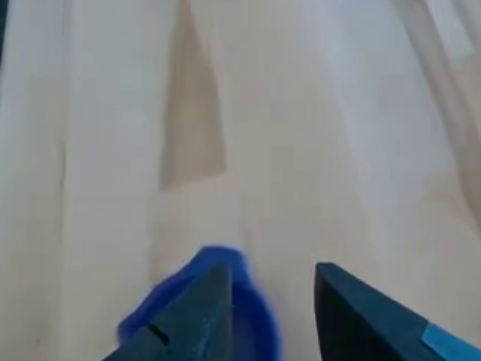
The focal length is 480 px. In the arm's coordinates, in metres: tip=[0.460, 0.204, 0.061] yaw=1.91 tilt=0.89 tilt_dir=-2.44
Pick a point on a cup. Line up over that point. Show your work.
Cup: pixel (255, 351)
Spot straight below the gripper: (339, 332)
Error right in the picture: about -0.023 m
Error up in the picture: about -0.007 m
Picture right, in the arm's axes = (cos(yaw), sin(yaw)) = (cos(1.91), sin(1.91)) = (-0.333, 0.943)
Picture up, in the arm's axes = (-sin(yaw), cos(yaw)) = (-0.943, -0.333)
Move = error right * picture right + error up * picture up = -0.023 * (-0.333, 0.943) + (-0.007) * (-0.943, -0.333) = (0.014, -0.019) m
Target = tip + move = (0.460, 0.204) + (0.014, -0.019) = (0.474, 0.185) m
Distance to move = sqrt(0.014^2 + (-0.019)^2) = 0.024 m
Lined up already (within 0.02 m)? 0.024 >= 0.02, so no
